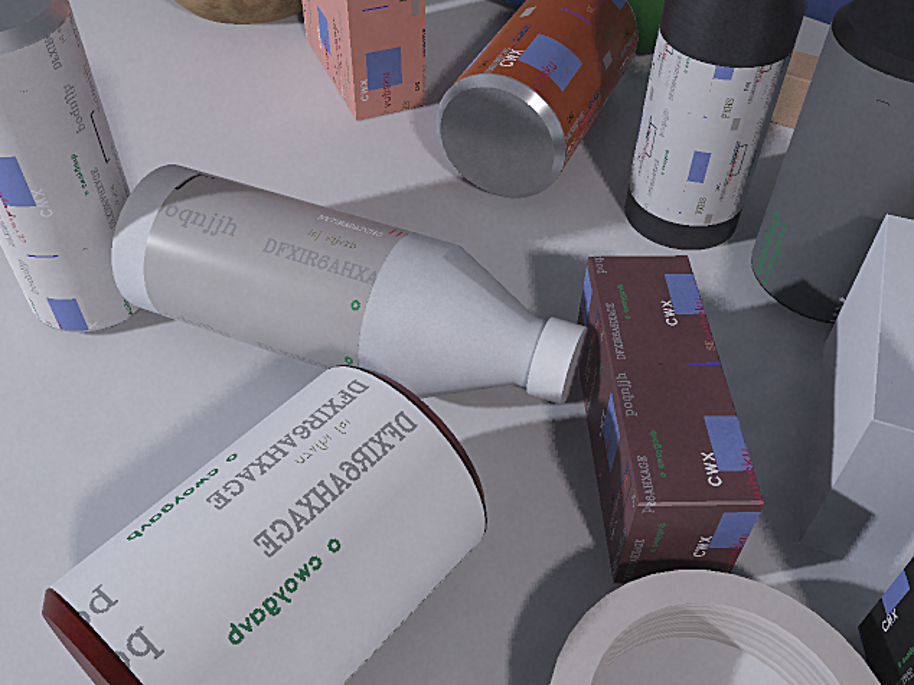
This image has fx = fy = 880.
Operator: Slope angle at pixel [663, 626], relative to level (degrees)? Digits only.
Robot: 90
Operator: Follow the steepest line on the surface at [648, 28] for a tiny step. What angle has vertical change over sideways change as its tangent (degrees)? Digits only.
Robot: 81
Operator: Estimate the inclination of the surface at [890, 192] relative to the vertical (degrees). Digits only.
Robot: 0
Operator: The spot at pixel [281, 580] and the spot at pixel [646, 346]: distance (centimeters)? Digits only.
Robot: 14.9
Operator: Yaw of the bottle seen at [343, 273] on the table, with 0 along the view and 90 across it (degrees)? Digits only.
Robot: 68
